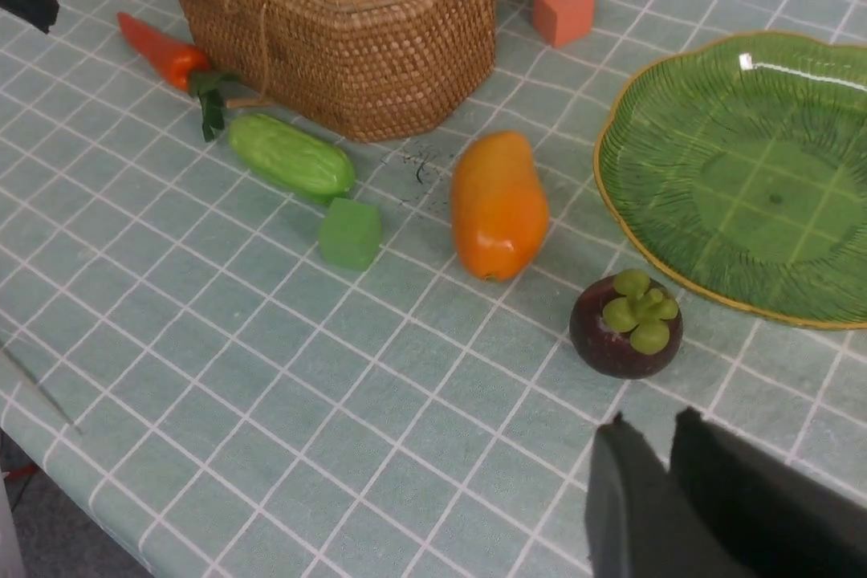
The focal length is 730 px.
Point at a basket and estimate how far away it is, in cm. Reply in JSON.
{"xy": [372, 65], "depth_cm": 51.4}
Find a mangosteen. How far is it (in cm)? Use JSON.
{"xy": [626, 315], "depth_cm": 41.5}
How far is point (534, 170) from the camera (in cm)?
50.7
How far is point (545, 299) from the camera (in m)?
0.497
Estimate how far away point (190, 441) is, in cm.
47.9
